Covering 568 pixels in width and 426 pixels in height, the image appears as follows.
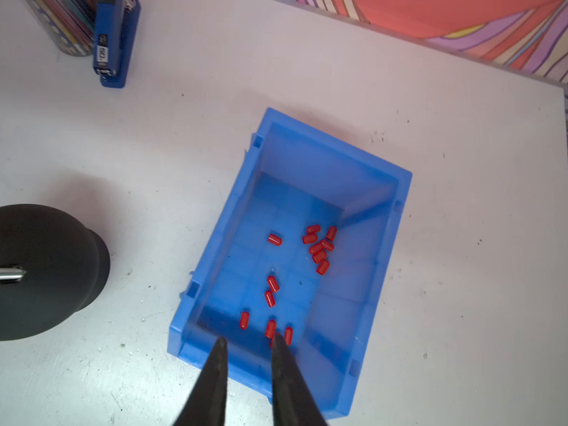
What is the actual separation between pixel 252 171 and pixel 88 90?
11.70 inches

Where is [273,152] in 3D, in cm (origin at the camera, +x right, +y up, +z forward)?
(-1.5, 6.8, 28.8)

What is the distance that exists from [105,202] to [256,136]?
223 mm

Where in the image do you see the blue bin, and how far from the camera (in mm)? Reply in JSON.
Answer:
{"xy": [365, 295], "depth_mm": 229}

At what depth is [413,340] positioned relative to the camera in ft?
1.110

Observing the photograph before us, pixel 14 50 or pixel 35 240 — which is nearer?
pixel 35 240

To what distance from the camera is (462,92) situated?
1.482ft

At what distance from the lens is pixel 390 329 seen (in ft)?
1.100

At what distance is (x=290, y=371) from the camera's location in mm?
74

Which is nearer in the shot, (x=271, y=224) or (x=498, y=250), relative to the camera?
(x=271, y=224)

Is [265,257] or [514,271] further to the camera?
[514,271]

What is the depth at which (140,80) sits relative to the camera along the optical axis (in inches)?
13.20

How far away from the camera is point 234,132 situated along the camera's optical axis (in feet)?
1.145

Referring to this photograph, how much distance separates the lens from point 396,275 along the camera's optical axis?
35.3 centimetres

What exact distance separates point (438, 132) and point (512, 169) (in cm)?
12.6

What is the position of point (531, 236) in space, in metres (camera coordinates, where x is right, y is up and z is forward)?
(0.364, -0.033, 0.411)

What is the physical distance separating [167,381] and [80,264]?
16.1 cm

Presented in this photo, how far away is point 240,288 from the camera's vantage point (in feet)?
0.991
